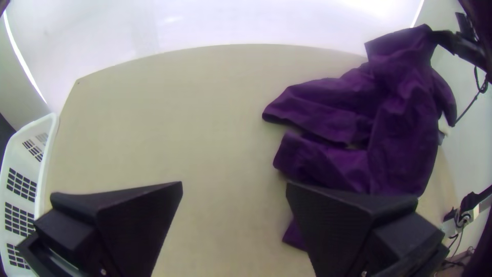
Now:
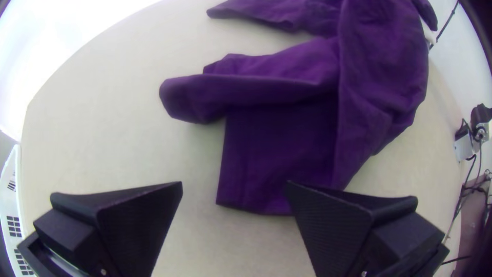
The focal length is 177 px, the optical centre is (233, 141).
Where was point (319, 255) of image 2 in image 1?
on the gripper
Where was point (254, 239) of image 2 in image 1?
[297, 265]
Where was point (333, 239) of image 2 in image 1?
on the gripper
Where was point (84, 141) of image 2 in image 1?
[167, 158]
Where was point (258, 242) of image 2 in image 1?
[299, 268]
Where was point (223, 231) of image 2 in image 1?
[280, 257]
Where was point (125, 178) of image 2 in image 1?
[212, 206]
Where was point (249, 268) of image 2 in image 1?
out of view
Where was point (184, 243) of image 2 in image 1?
[250, 262]
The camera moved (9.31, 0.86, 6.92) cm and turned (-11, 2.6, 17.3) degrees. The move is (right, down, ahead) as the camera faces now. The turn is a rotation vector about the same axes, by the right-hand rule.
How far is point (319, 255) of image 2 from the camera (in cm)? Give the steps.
Same point in image 1: it moves with the camera, so can't triangulate
Depth ≈ 6.5 cm
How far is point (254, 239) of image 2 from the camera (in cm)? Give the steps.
Same point in image 1: (297, 265)
Lens distortion: too large to triangulate
Depth ≈ 13.4 cm
